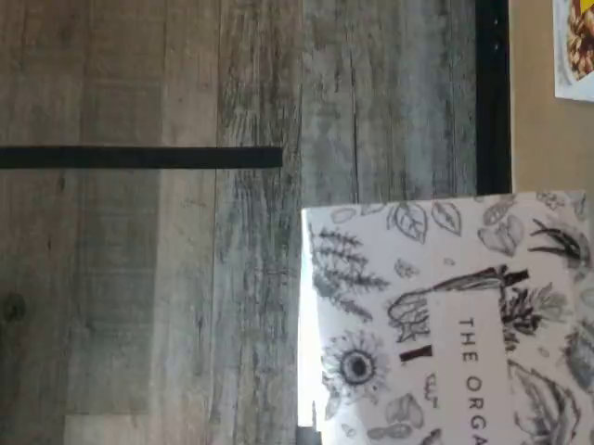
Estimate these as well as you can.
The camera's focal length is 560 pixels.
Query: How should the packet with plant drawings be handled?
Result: Grip it gently by its edges so the packaging isn't crushed or torn.
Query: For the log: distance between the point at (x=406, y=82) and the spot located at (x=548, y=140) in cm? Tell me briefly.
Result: Around 13.5 cm, point to point.
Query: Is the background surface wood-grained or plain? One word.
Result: Wood-grained
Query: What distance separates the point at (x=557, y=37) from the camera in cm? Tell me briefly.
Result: 41.9 cm from the camera.
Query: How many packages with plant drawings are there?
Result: Just one
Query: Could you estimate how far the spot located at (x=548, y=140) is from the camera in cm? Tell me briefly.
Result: It's 41.7 cm away.
